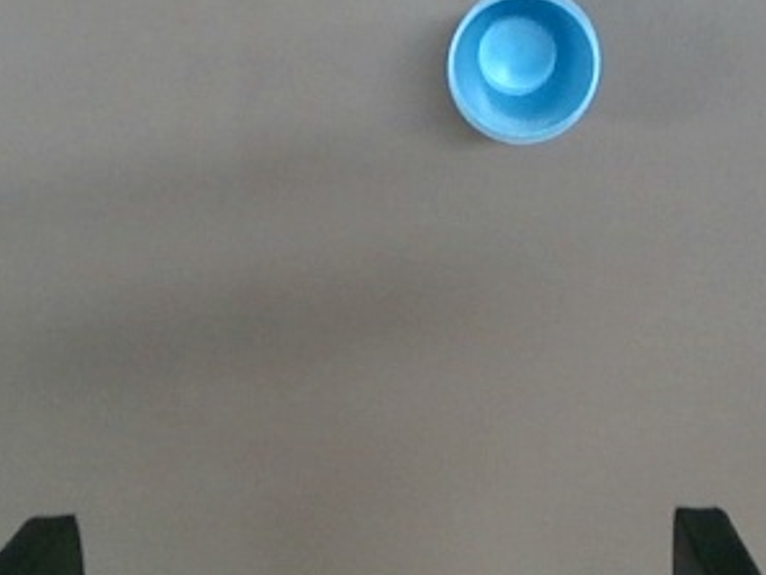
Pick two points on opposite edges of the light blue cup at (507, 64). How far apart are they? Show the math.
Real size: about 9.0 cm
Opposite edges: (450, 64), (599, 64)
Apparent size = 599 - 450 = 149 px
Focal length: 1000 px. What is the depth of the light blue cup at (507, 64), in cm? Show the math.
Depth = focal length * real size / apparent size = 1000 * 9.0 / 149 = 60.4 cm
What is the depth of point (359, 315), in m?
0.659
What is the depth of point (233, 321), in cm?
66.4
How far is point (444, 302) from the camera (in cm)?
65.5
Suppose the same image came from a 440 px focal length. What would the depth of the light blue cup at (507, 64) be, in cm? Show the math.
Depth = focal length * real size / apparent size = 440 * 9.0 / 149 = 26.6 cm
